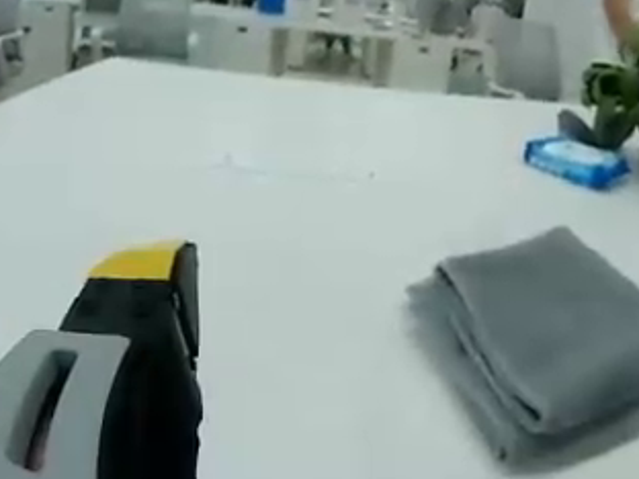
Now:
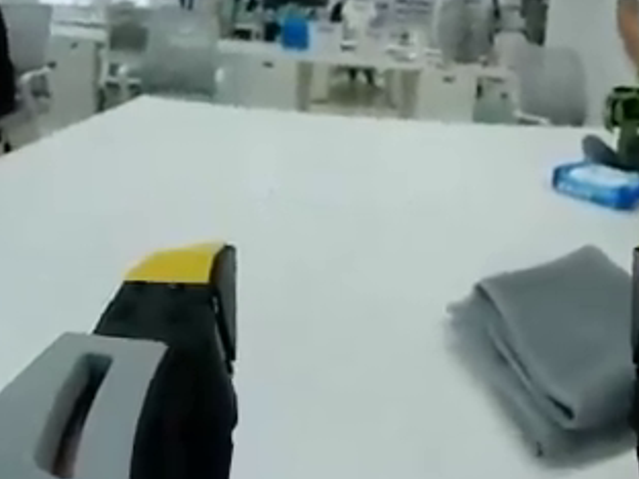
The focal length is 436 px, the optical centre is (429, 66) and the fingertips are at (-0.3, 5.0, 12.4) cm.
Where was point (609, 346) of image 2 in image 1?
[581, 340]
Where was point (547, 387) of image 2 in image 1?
[513, 385]
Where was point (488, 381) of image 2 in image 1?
[447, 375]
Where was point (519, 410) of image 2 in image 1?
[480, 409]
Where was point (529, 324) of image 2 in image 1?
[493, 312]
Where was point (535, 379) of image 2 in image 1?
[499, 375]
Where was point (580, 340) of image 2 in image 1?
[547, 332]
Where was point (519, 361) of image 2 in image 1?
[482, 353]
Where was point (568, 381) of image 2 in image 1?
[535, 379]
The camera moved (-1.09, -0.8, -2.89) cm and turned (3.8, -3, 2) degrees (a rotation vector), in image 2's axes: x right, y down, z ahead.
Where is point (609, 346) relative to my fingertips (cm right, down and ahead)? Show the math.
In image 1: (581, 340)
Lens distortion: too large to triangulate
Estimated depth ~ 25.3 cm
Right of the camera ~ 13.3 cm
Down from the camera ~ 20.8 cm
Offset = (right, down, depth) - fingertips = (13.3, 20.8, 25.3) - (-0.3, 5.0, 12.4) = (13.6, 15.8, 12.9) cm
Would the fingertips close on that exact spot? no
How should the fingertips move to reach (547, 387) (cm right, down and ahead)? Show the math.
In image 1: (513, 385)
Lens distortion: too large to triangulate
Estimated depth ~ 22.2 cm
Right of the camera ~ 7.8 cm
Down from the camera ~ 21.3 cm
Offset = (right, down, depth) - fingertips = (7.8, 21.3, 22.2) - (-0.3, 5.0, 12.4) = (8.1, 16.3, 9.8) cm
Would the fingertips close on that exact spot? no
